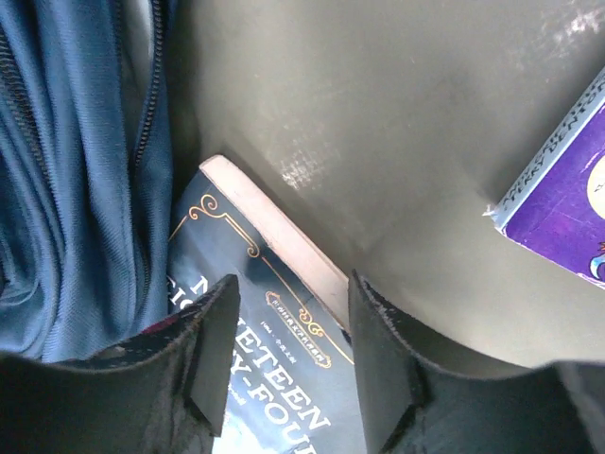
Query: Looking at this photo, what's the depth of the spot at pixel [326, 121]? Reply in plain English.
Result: The spot at pixel [326, 121] sits 12.9 cm from the camera.
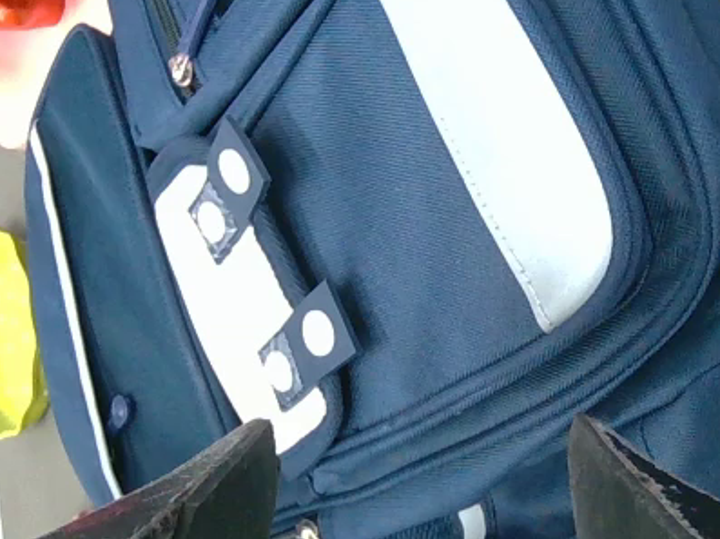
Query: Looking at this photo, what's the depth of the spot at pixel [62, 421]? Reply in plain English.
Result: The spot at pixel [62, 421] sits 37.9 cm from the camera.
